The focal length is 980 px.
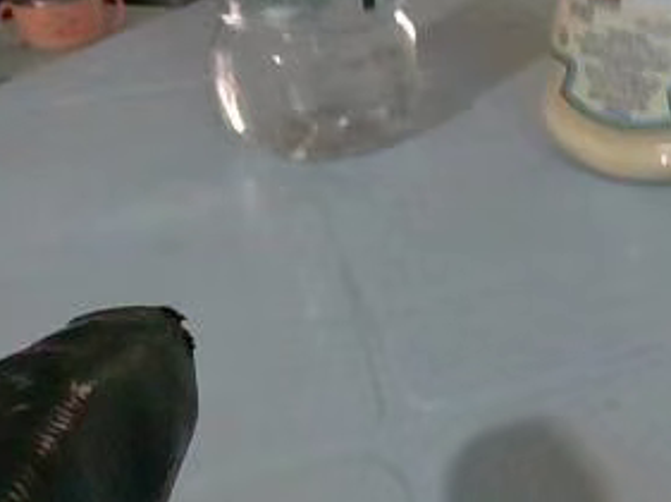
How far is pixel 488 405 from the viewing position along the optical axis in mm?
199

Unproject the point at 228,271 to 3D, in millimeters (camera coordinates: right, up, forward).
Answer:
(-27, -6, 257)

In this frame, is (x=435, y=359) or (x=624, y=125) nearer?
(x=435, y=359)

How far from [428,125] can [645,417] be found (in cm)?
15.7

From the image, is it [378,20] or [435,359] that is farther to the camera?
[378,20]

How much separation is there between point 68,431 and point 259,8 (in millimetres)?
224

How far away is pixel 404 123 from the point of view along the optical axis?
12.72 inches

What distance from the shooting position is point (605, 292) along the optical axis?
0.232m

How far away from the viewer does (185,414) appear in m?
0.100

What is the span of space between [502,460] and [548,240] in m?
0.087

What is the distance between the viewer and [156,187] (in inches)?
12.00

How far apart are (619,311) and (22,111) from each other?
24.0 centimetres

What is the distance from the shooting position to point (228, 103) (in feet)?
0.989

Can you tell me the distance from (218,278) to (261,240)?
21mm

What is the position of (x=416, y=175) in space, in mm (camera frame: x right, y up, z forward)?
(25, 23, 296)

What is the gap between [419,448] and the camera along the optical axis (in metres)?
0.191

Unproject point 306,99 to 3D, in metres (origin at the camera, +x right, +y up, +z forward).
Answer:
(-0.008, 0.045, 0.297)

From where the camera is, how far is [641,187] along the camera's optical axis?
10.86 inches

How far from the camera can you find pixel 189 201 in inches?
11.55

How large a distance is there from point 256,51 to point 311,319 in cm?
9.4
